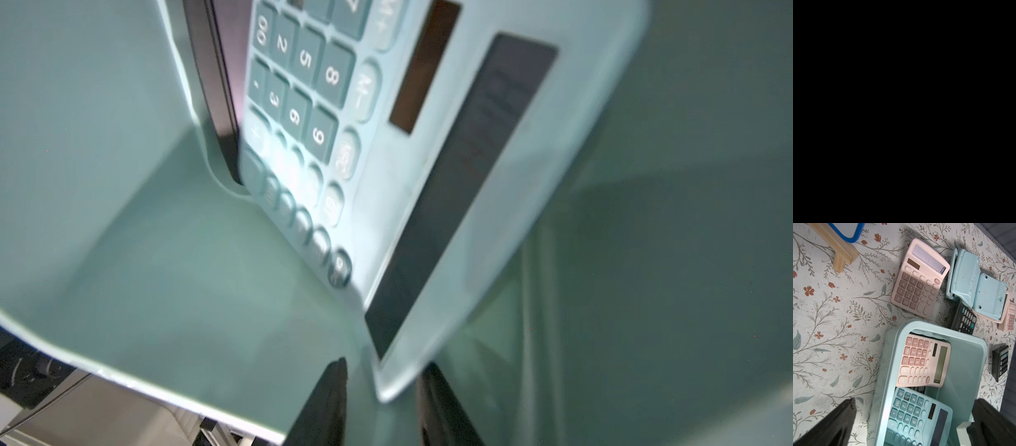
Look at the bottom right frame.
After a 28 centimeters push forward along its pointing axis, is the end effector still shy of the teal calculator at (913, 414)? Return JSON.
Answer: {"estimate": false}
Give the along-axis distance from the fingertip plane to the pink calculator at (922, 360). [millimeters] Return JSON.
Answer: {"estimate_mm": 186}
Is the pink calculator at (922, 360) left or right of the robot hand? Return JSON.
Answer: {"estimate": "right"}
